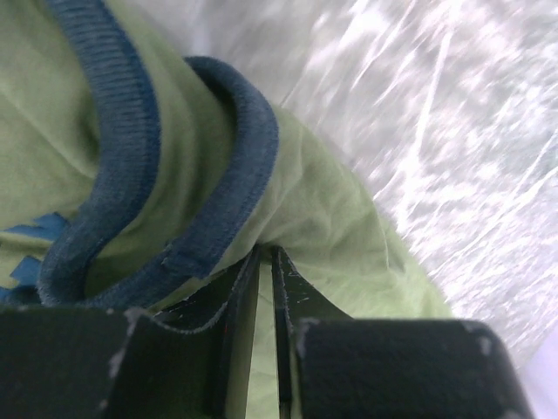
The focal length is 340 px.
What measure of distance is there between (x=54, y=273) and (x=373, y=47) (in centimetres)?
13.7

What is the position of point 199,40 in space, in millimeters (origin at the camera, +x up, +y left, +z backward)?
(51, 23, -101)

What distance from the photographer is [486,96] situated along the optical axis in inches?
6.95

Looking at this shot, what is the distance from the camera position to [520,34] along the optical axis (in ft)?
0.541

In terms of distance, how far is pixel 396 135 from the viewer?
16.0 cm

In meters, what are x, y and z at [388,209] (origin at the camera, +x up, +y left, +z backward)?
(0.001, -0.060, -0.185)

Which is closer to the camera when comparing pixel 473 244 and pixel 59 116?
pixel 59 116

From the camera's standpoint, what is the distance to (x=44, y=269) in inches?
4.16

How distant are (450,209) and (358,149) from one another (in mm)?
100

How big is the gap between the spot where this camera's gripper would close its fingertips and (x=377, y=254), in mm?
75

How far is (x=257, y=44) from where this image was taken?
0.359 feet

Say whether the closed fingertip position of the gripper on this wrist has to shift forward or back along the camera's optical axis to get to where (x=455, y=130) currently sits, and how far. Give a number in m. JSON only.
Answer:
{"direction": "forward", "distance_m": 0.029}

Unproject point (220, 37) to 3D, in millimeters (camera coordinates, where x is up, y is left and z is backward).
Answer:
(53, 18, -103)

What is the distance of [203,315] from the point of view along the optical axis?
7.6 cm

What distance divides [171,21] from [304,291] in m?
0.084

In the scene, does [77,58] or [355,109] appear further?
[355,109]

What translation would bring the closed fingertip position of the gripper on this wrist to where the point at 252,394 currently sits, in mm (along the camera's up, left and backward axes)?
(-94, 10, -57)

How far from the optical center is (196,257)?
112 millimetres

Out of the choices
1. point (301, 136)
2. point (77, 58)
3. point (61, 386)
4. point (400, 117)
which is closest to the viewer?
point (61, 386)

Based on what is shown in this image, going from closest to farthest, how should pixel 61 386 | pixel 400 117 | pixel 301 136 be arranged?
1. pixel 61 386
2. pixel 301 136
3. pixel 400 117

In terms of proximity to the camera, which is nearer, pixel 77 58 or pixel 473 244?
pixel 77 58

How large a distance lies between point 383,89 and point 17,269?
5.84 inches

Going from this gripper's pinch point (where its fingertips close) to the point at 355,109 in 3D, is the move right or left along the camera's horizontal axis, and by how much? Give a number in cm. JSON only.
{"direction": "right", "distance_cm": 3.8}

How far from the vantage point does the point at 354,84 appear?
134 mm

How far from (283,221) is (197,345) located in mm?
90

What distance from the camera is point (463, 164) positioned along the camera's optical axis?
0.648 ft

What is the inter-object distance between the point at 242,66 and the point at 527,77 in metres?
0.168
